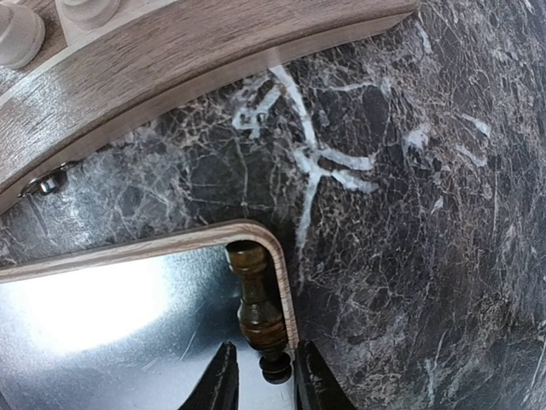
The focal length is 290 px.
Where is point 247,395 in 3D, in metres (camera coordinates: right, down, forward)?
(-0.007, 0.082, 0.108)

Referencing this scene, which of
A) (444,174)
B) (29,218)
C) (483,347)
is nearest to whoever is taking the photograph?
(29,218)

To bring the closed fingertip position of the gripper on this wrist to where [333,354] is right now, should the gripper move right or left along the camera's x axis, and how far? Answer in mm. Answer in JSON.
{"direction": "right", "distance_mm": 29}

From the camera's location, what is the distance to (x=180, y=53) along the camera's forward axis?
0.219 feet

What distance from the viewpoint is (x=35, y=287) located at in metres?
0.088

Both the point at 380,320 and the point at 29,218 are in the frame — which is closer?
the point at 29,218

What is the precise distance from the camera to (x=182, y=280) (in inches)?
3.82

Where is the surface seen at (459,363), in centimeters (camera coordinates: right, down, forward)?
(11.6, 9.4, 13.0)

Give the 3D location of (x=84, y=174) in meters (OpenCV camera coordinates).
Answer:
(-0.063, -0.011, 0.089)

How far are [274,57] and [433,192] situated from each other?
0.278ft

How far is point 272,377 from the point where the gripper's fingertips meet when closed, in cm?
1.3

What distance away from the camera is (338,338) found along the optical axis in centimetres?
11.2

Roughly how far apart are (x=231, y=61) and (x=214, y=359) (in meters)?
0.085

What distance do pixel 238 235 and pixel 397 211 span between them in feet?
0.213

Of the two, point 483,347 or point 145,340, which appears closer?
point 145,340

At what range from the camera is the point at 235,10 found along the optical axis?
0.067 meters

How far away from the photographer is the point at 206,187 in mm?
97

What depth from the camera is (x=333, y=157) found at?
4.02 inches

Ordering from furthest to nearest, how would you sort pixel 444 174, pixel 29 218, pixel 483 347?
pixel 483 347, pixel 444 174, pixel 29 218

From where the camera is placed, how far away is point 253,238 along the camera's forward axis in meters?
0.090

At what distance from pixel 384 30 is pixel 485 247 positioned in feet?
0.378

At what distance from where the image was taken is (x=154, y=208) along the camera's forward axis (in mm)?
95

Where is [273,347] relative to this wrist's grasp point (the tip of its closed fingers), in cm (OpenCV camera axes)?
(0.3, -0.2, 0.1)

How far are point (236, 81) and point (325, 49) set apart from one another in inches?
1.39

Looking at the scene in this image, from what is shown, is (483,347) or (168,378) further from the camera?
(483,347)

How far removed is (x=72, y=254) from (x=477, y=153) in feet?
0.584

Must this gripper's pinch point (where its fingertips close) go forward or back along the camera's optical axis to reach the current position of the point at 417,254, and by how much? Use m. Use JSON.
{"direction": "forward", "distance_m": 0.020}
